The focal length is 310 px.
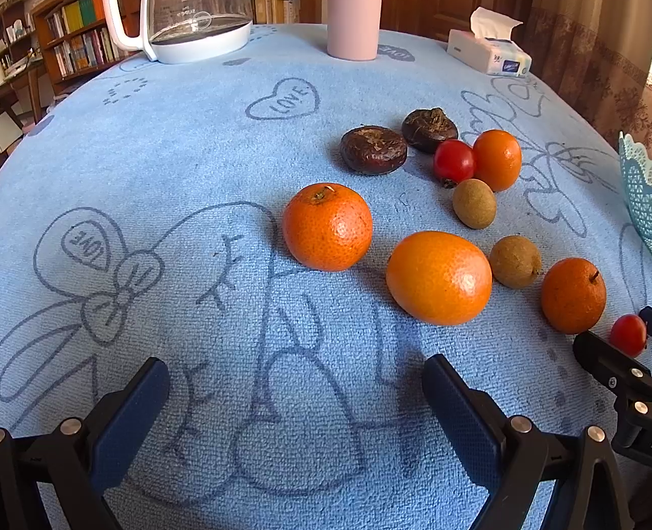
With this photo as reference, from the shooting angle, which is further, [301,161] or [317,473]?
[301,161]

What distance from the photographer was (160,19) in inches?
10.32

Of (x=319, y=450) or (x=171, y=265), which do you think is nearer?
(x=319, y=450)

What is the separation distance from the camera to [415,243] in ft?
0.370

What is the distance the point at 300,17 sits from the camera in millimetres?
873

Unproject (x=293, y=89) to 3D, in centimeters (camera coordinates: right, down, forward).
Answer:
(-2.5, -15.5, 24.3)

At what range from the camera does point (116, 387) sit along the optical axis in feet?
0.301

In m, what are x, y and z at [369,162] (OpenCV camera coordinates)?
(0.024, -0.056, 0.163)

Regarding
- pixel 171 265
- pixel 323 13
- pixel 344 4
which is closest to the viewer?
pixel 171 265

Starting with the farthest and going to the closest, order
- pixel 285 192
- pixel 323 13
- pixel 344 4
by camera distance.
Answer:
pixel 323 13, pixel 344 4, pixel 285 192

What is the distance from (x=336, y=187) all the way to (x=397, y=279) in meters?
0.045

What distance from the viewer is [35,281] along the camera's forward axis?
0.112 meters

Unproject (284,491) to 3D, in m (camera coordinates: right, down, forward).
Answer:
(-0.011, 0.073, 0.080)

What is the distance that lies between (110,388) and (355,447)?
0.307 feet

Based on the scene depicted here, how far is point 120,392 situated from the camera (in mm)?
72

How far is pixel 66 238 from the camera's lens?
132 millimetres

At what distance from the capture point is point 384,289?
13.2 centimetres

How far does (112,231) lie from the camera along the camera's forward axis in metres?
0.139

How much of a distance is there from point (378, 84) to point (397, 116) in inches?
2.55

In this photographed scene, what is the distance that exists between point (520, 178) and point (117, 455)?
0.274 meters

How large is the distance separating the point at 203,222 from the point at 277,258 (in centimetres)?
4.5

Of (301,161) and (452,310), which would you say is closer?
(452,310)

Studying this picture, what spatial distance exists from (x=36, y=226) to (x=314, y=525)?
0.732 ft
